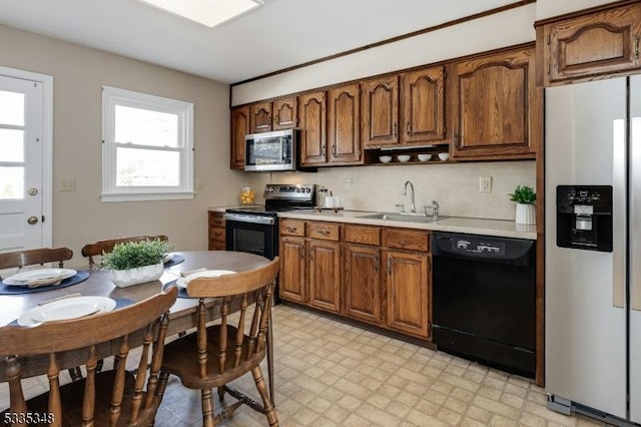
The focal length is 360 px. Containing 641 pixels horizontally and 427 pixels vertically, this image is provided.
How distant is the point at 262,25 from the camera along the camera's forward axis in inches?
117

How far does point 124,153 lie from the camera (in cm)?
378

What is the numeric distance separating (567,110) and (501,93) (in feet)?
2.36

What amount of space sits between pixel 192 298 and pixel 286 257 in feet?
7.07

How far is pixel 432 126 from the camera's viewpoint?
2.94 meters

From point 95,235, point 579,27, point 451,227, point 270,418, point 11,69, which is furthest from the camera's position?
point 95,235

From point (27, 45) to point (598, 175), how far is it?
167 inches

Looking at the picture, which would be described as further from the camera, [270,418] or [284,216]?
[284,216]

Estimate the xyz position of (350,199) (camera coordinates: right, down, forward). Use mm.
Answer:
(315, -144, 3891)

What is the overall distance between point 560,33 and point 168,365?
2626mm

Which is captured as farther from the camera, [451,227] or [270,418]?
[451,227]

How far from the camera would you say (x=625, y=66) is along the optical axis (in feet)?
6.20

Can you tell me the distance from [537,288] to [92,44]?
4112mm

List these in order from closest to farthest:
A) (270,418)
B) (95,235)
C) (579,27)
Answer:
(270,418) < (579,27) < (95,235)

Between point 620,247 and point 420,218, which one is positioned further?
point 420,218

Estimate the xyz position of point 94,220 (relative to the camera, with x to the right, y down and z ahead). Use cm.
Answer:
(-219, 6, 353)

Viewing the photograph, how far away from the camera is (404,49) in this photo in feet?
10.3

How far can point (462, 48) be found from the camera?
2.81m

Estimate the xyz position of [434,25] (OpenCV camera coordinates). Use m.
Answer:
(0.92, -1.51, 2.94)

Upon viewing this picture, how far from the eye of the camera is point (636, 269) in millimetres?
1745

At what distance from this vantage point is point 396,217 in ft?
10.7

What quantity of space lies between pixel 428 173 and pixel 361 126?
0.76m

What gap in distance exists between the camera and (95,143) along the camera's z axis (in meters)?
3.52
